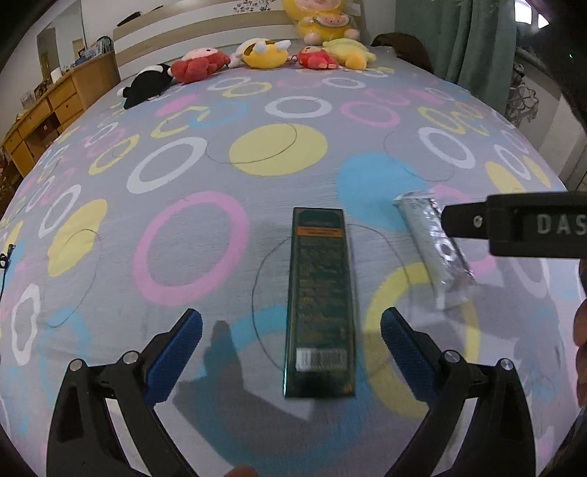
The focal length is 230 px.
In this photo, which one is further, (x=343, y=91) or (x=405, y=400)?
(x=343, y=91)

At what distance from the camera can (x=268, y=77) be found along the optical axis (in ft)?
1.390

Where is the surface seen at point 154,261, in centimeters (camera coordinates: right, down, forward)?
(-10.4, 1.2, 14.9)

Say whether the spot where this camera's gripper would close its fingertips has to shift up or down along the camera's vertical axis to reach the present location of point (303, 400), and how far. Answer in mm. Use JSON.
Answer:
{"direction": "down", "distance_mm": 47}

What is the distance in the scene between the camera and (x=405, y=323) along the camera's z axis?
87mm

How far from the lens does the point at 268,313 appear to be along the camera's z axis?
0.421 feet

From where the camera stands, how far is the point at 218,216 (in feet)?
0.564

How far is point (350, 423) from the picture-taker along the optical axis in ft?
0.297

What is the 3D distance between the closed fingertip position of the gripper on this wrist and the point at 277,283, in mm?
17

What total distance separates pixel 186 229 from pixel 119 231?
0.078 meters

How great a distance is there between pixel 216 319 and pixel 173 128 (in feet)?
1.007

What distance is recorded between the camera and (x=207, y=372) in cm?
10.7

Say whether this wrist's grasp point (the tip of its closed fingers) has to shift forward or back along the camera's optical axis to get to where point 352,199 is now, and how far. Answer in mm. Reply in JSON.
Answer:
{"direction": "forward", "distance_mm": 50}

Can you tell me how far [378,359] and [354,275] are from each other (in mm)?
57

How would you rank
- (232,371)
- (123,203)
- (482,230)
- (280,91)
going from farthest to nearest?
(280,91), (123,203), (232,371), (482,230)

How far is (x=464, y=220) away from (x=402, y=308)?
68 mm

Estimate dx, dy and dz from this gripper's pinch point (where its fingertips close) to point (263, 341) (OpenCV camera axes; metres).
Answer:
(-0.015, 0.019, -0.012)

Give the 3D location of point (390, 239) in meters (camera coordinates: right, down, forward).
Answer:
(0.075, -0.005, 0.158)

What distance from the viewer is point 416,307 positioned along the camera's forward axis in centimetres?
12.8

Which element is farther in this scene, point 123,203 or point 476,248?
point 123,203

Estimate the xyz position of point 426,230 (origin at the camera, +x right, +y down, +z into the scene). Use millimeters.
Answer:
(103, -12, 148)

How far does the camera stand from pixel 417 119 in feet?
0.962

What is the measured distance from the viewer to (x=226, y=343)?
0.385 ft

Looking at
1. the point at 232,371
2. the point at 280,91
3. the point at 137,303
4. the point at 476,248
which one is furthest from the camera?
the point at 280,91

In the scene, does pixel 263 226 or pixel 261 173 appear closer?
pixel 263 226

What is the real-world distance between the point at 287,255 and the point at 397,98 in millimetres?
428

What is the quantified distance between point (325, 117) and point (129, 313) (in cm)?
31.6
